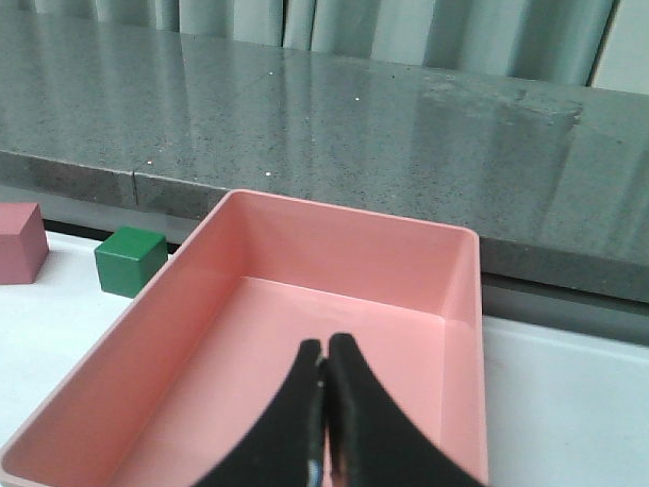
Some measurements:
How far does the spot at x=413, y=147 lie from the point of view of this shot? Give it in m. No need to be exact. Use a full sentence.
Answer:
The distance from the camera to the spot at x=413, y=147 is 0.67 m.
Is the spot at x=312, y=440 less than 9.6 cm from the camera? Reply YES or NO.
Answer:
YES.
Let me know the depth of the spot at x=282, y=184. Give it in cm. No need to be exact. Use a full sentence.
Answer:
The depth of the spot at x=282, y=184 is 55 cm.
